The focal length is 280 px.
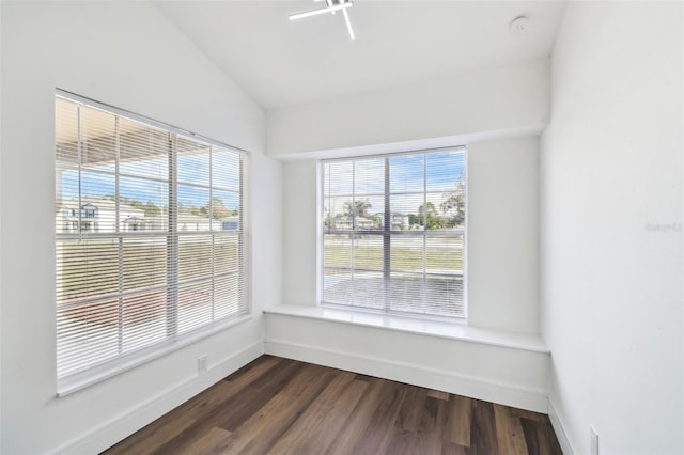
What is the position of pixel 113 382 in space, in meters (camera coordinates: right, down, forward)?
(-1.47, 1.00, 1.83)

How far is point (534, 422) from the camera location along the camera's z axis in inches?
80.4

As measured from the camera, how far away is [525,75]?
2211 millimetres

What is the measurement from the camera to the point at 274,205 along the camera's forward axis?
3314 mm

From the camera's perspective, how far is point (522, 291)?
8.05 ft

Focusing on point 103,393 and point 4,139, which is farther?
point 103,393

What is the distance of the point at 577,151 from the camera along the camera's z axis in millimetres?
1572

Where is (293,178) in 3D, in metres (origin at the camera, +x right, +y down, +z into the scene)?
(-0.59, -0.59, 3.42)

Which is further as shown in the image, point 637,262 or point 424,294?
point 424,294

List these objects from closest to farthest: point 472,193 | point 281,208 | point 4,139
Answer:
1. point 4,139
2. point 472,193
3. point 281,208

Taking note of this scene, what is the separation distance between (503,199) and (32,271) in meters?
3.26

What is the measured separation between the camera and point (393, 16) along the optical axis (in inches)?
77.4

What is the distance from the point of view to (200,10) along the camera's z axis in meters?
2.05

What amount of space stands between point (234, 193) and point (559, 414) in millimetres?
3135

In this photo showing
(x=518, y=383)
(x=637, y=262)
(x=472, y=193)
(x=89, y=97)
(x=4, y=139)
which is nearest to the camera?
(x=637, y=262)

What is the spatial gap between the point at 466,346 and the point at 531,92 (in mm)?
2096

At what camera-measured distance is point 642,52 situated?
0.98 m

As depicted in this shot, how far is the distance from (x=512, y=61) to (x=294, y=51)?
174 cm

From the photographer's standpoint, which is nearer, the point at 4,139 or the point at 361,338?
the point at 4,139

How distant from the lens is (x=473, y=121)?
7.77 feet

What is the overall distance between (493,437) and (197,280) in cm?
253

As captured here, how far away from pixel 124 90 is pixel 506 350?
3.36 m

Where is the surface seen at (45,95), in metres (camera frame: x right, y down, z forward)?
(-1.60, -0.71, 1.53)
